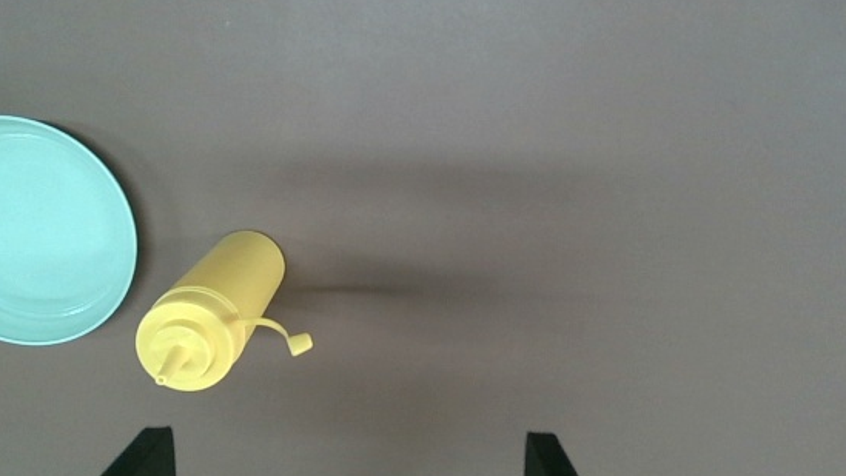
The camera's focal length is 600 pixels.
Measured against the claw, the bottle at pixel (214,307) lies left.
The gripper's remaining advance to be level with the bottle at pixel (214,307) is 8.2 inches.
